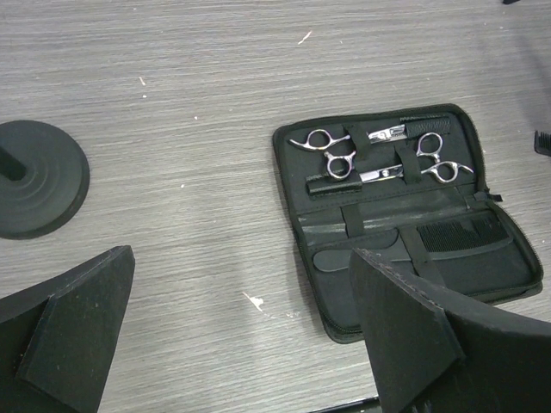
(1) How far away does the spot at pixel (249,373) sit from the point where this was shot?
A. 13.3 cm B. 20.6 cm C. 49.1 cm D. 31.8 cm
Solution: D. 31.8 cm
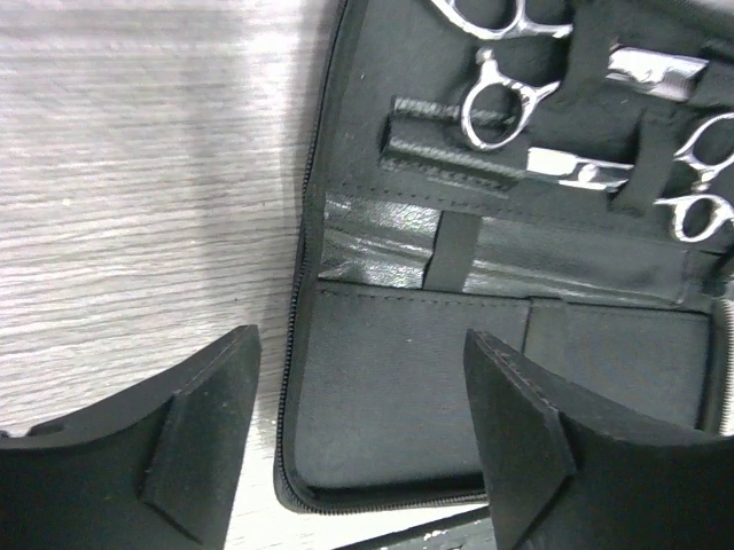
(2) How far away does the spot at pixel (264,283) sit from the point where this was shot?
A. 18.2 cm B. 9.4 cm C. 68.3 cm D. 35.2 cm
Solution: A. 18.2 cm
